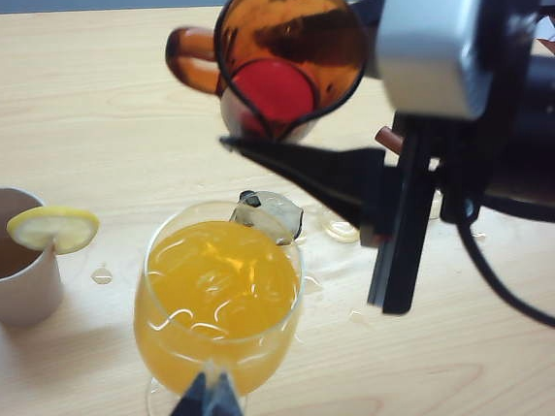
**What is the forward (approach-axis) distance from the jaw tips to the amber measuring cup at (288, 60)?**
14.2 centimeters

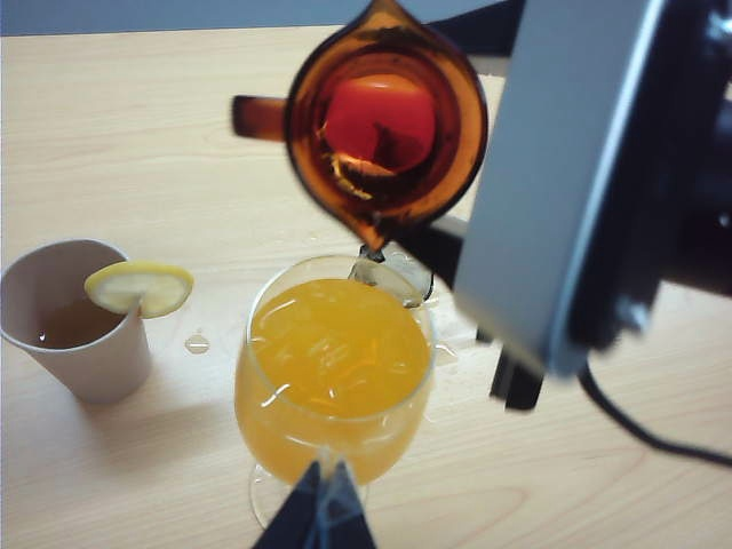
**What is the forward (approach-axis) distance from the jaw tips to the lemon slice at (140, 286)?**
17.7 centimeters

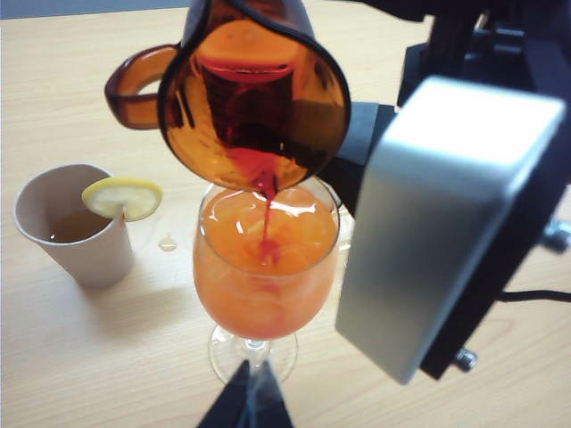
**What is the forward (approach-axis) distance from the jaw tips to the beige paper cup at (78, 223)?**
23.8 centimeters

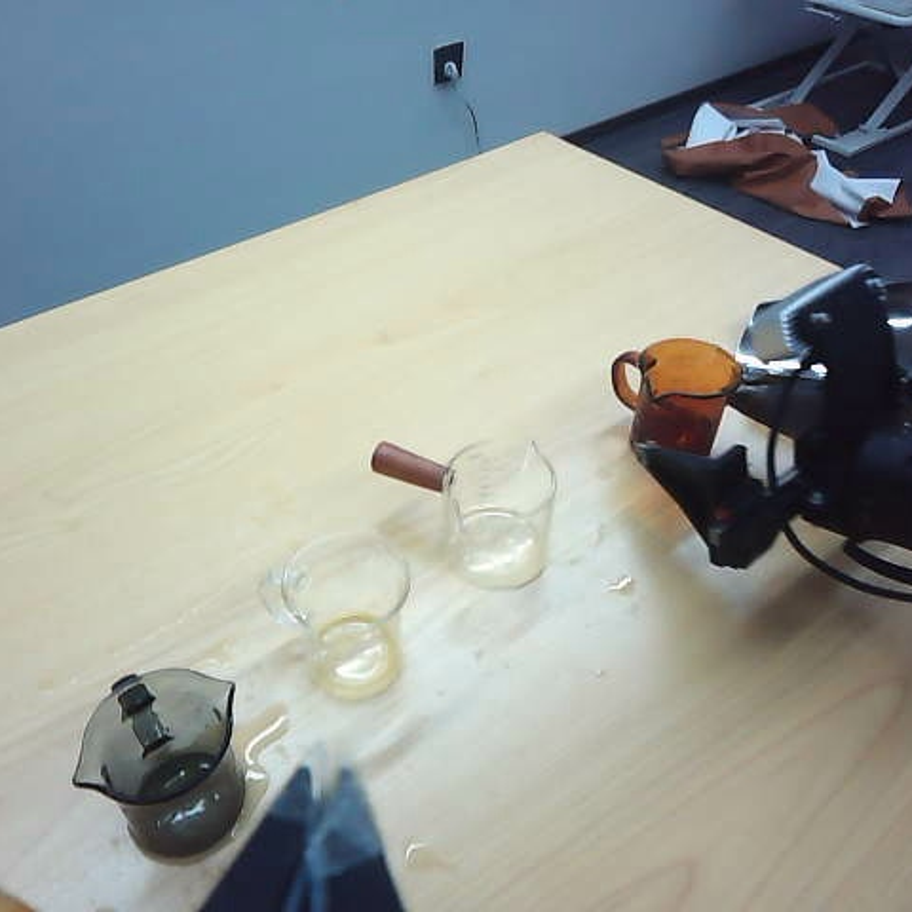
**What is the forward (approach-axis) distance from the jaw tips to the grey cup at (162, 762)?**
21.2 centimeters

